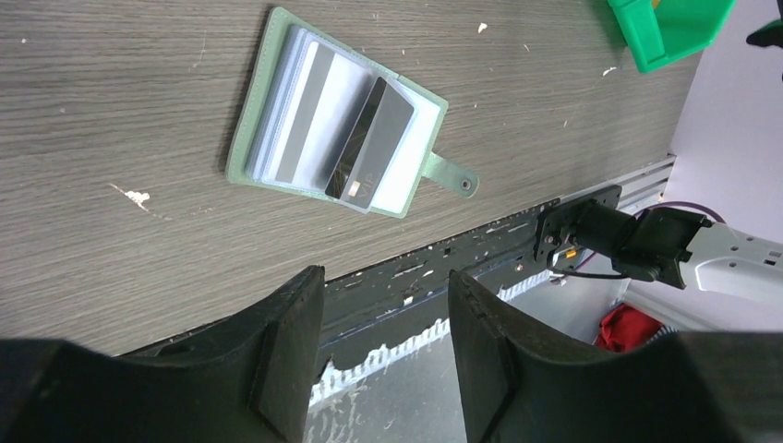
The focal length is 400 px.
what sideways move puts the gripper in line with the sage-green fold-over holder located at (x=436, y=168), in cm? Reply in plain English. Close to 4.1 centimetres right.
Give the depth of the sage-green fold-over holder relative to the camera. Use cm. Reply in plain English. 34.4 centimetres or so.
